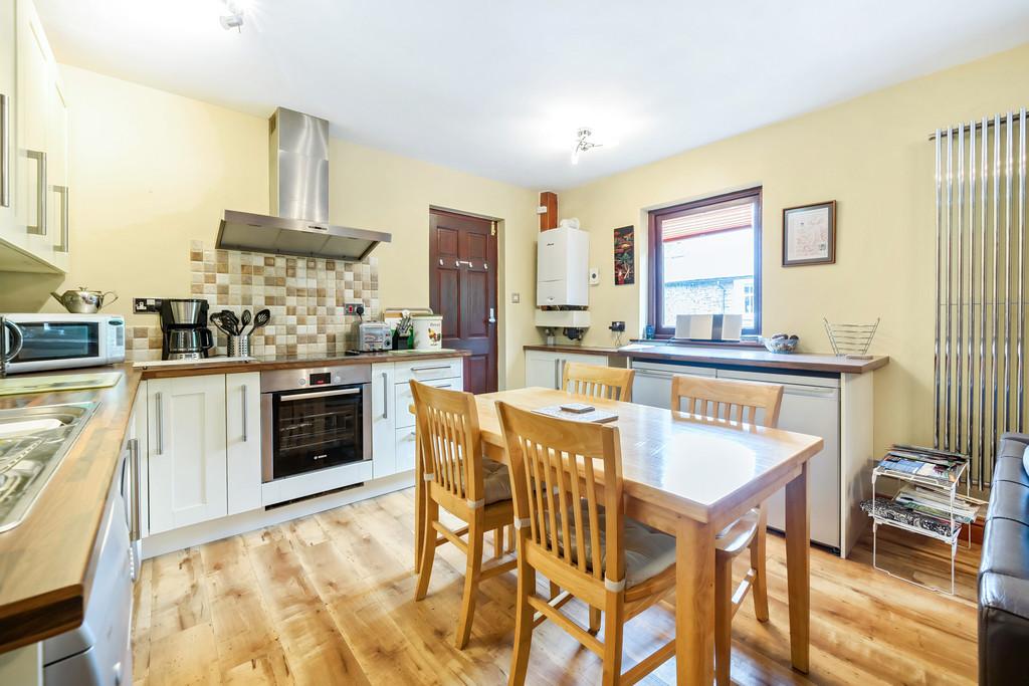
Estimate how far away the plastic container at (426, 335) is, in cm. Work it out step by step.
Opposite edges: (427, 315), (427, 350)
Physical span: about 27.3 cm
Span in the image = 350 - 315 = 35 px
Focal length: about 440 px
Distance = focal length * physical span / span in the image = 440 * 27.3 / 35 = 343.2 cm
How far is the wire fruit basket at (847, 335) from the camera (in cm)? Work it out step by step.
Opposite edges: (823, 324), (879, 324)
Physical span: about 33.9 cm
Span in the image = 879 - 823 = 56 px
Distance = focal length * physical span / span in the image = 440 * 33.9 / 56 = 266.4 cm
